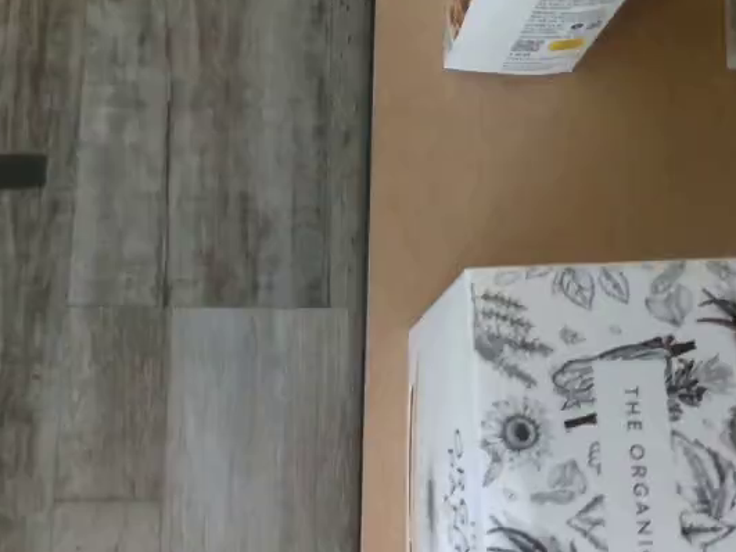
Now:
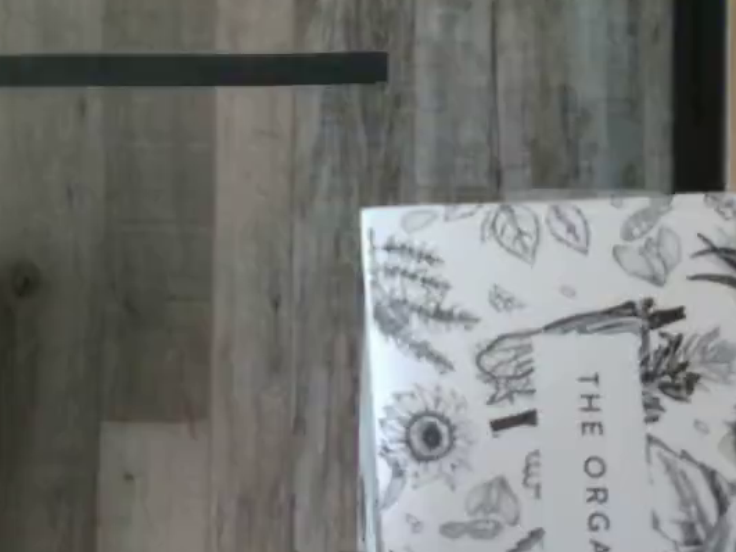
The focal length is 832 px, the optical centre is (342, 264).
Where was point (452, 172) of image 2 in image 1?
[112, 288]
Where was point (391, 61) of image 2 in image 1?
[50, 165]
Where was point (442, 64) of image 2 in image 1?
[108, 168]
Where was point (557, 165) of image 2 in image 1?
[234, 281]
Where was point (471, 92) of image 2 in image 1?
[140, 199]
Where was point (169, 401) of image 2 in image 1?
out of view
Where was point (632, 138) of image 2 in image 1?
[319, 251]
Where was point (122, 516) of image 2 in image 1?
out of view
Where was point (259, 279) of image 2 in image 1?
out of view
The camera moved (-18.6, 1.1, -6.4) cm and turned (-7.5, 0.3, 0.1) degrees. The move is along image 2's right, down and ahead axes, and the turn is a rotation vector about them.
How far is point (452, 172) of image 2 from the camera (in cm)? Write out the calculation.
In image 1: (112, 288)
Lens distortion: small
With the camera's turn undone = (112, 288) rotated by (7.5, -0.3, -0.1) degrees = (106, 179)
Disparity in x = 106 − 452 = -346 px
Pixels from centre = 106 − 342 = -236 px
Depth = (focal length × move right − pixels from centre × move ahead) / disparity = (832 × (-18.6) − (-236) × (-6.4)) / (-346) = (-15475.2 − 1510.4) / (-346) = -16985.6 / (-346) = 49.1 cm
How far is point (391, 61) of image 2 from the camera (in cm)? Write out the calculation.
In image 1: (50, 165)
Lens distortion: small
With the camera's turn undone = (50, 165) rotated by (7.5, -0.3, -0.1) degrees = (38, 52)
Disparity in x = 38 − 391 = -353 px
Pixels from centre = 38 − 342 = -304 px
Depth = (focal length × move right − pixels from centre × move ahead) / disparity = (832 × (-18.6) − (-304) × (-6.4)) / (-353) = (-15475.2 − 1945.6) / (-353) = -17420.8 / (-353) = 49.4 cm
